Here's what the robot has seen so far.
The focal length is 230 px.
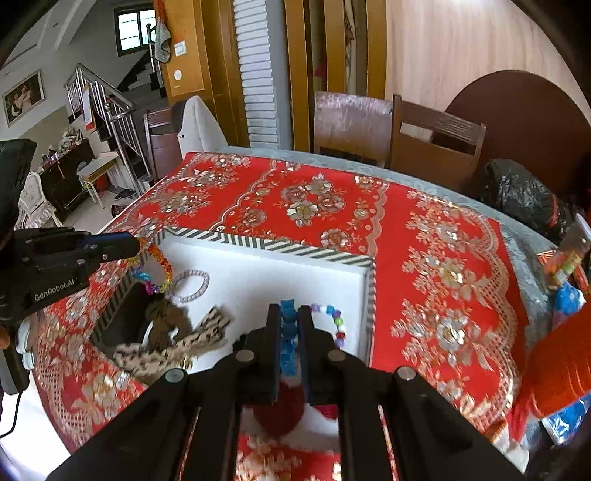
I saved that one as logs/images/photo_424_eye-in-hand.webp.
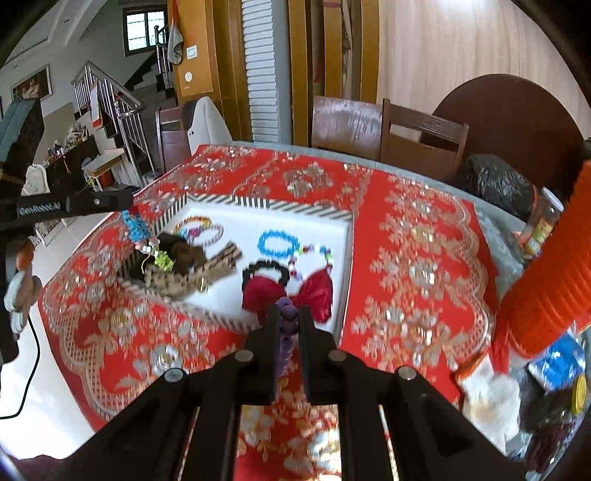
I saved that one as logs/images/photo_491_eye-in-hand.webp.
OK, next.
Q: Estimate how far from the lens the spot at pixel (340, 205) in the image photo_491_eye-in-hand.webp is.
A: 0.43m
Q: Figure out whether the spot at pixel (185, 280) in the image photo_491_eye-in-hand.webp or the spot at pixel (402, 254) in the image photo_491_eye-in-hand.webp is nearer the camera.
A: the spot at pixel (185, 280) in the image photo_491_eye-in-hand.webp
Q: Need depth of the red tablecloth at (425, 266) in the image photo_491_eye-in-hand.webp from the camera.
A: 0.31m
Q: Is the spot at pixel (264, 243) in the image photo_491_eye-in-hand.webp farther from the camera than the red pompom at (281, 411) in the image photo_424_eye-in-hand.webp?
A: yes
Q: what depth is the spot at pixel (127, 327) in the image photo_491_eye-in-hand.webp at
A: 0.25m
